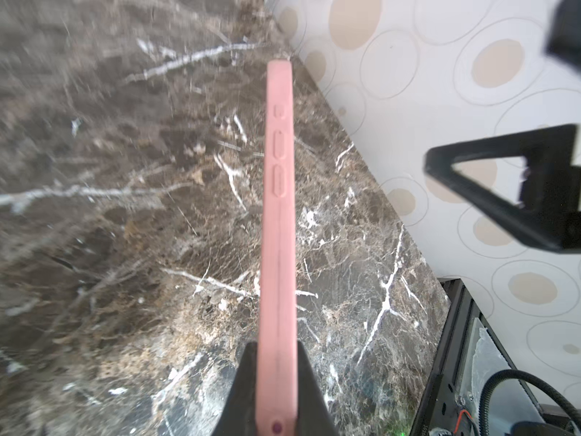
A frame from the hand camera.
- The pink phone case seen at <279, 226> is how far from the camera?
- Estimated at 3.0 inches.
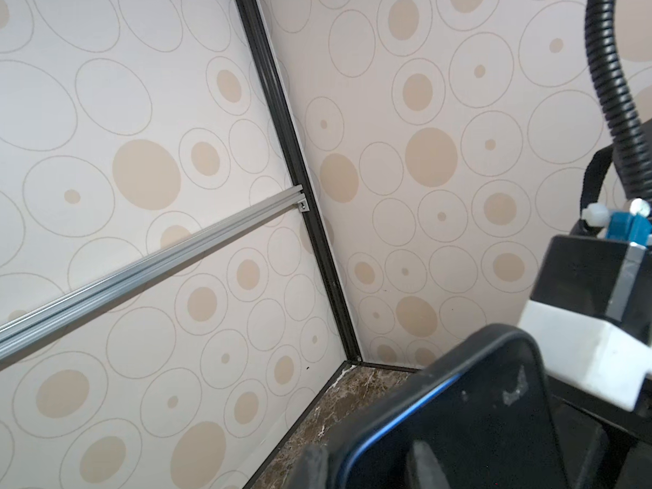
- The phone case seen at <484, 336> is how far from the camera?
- Estimated at 4.1 inches.
